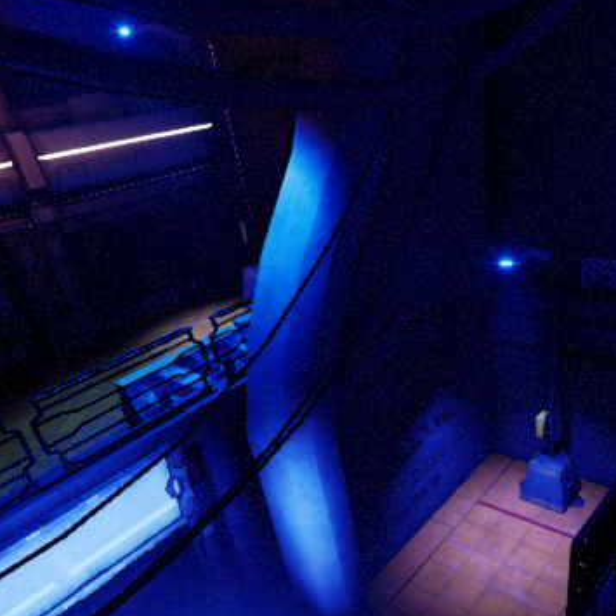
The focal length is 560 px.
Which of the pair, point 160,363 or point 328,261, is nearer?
point 328,261

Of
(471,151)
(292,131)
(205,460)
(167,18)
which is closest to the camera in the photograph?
(167,18)

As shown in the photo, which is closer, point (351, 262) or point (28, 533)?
point (28, 533)

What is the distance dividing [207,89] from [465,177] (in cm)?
881

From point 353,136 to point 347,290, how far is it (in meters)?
2.20

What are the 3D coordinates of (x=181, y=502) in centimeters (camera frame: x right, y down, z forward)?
(-206, 322, 893)

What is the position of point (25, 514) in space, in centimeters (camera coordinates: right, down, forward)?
(-378, 282, 748)

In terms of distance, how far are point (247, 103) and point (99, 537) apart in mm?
6970

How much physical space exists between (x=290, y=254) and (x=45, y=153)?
679 centimetres

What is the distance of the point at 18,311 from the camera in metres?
13.4

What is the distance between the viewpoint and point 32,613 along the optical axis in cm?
753

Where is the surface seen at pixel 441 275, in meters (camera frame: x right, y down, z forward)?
(2.67, -0.59, 11.02)

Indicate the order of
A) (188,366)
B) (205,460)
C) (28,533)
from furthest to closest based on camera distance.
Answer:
(188,366), (205,460), (28,533)

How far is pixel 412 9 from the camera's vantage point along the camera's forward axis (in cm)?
411

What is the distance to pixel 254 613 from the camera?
35.1ft

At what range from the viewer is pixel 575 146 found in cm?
1055

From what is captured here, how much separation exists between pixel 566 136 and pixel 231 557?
33.9 feet

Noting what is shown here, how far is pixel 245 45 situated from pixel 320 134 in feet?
18.6

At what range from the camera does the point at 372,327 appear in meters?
9.67

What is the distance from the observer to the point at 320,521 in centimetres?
894

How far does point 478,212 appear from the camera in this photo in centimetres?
1169

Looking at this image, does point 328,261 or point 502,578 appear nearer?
point 328,261

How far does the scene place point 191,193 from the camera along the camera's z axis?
16.0 m
